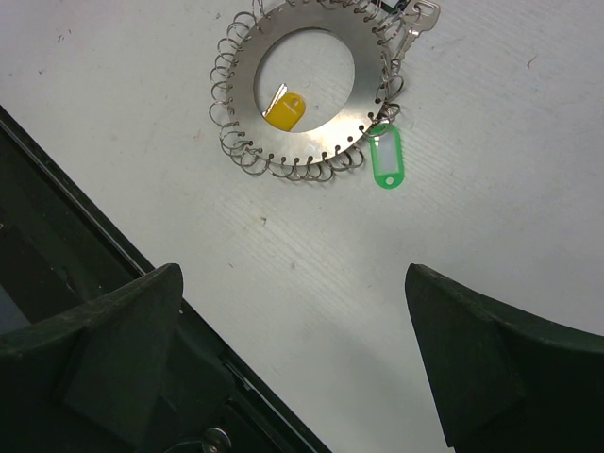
Operator: Which is nearer the left edge of the frame, the green tag at (387, 148) or the yellow tag at (288, 109)?
Robot: the yellow tag
Operator: Drawing a vertical line through the yellow tag at (288, 109), how many of the green tag at (387, 148) and the yellow tag at (288, 109) lie strictly to its left in the picture: none or one?
Robot: none
